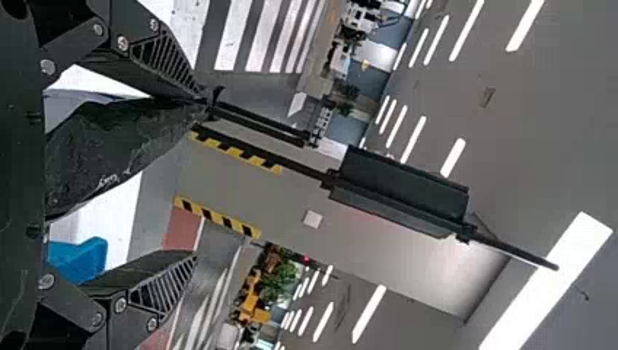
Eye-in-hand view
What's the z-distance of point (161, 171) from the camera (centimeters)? 218.4 cm
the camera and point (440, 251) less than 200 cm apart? no
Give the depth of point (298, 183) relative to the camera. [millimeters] 2399 mm
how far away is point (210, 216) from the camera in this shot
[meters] 2.610 m
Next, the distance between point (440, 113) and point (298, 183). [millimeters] 3846 mm
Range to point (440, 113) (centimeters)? 528.9 cm
